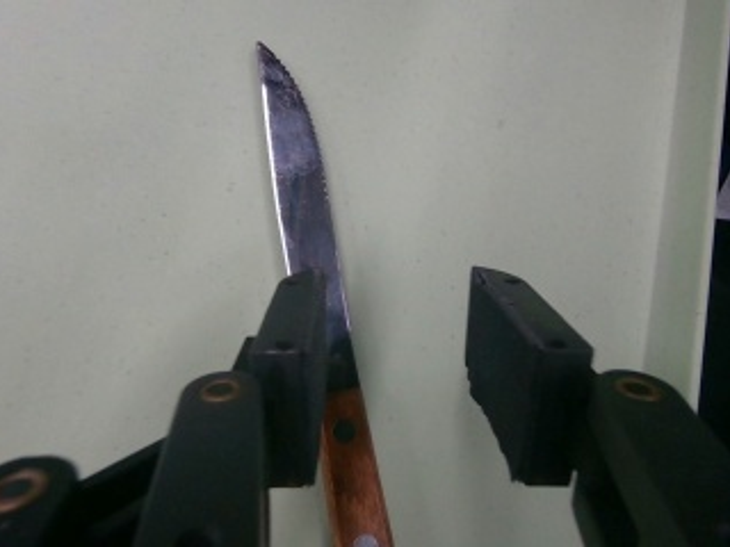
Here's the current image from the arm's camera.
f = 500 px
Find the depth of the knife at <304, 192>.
152 mm
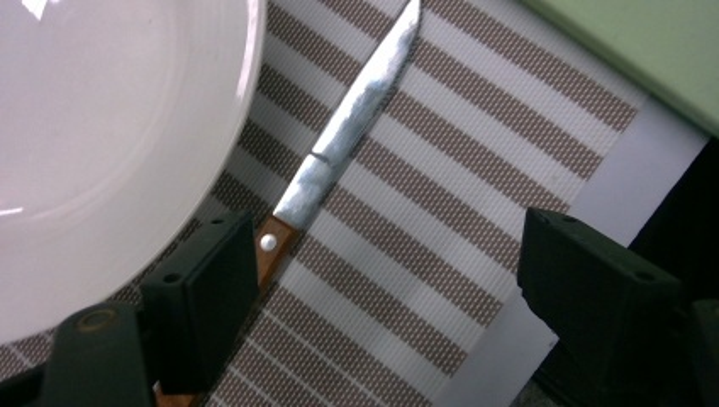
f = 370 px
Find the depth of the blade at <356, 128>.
151 mm
